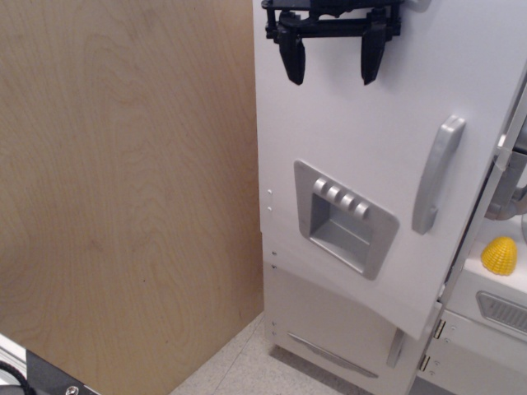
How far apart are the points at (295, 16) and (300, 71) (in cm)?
4.3
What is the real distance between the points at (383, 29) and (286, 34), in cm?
7.0
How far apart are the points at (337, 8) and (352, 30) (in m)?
0.03
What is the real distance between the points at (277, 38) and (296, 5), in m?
0.03
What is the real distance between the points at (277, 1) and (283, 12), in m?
0.01
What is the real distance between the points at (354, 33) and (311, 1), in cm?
4.3
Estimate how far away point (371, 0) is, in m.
0.36
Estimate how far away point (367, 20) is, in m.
0.37
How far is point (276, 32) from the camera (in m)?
0.39
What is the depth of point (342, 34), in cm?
37.8
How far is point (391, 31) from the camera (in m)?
0.37
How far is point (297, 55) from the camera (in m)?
0.39
